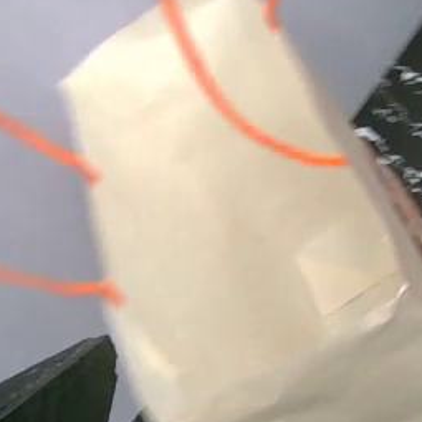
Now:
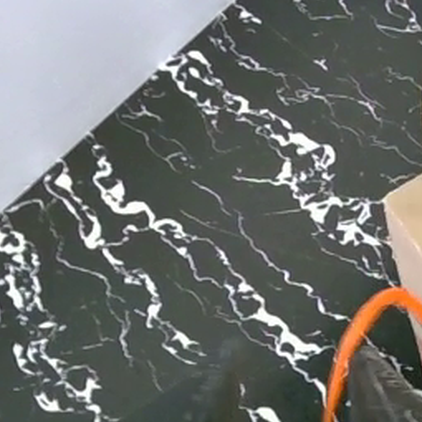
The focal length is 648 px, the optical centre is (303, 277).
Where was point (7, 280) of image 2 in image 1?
hidden
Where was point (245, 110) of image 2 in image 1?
out of view
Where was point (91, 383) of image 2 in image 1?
out of view
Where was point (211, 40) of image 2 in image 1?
[375, 112]
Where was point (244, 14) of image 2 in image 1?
[407, 75]
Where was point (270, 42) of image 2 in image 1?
out of view
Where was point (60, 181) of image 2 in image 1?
hidden
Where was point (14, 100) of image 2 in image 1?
hidden
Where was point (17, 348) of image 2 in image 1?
out of view
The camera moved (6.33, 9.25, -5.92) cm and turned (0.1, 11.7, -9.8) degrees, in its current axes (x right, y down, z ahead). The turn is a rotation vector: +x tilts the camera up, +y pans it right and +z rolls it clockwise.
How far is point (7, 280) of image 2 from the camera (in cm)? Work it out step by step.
Same point in image 1: hidden, so can't triangulate
Depth by eye: about 59.2 cm
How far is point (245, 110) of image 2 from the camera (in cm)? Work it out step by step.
Same point in image 1: out of view, so can't triangulate
Depth by eye: about 59.7 cm
